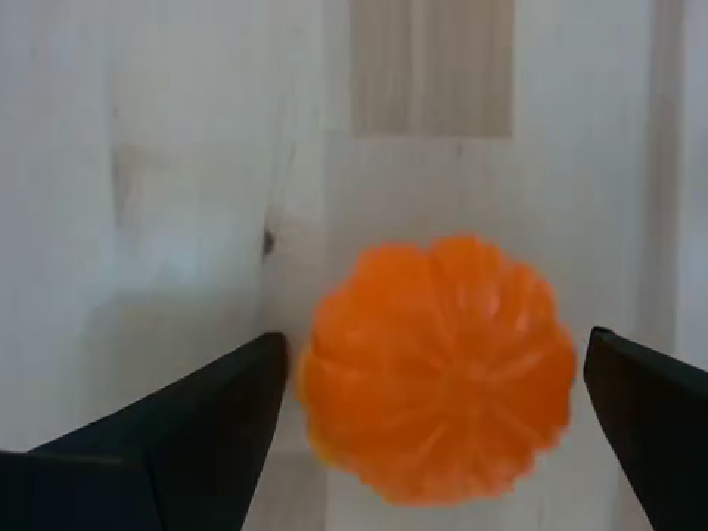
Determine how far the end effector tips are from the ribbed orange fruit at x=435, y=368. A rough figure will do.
approximately 0.02 metres
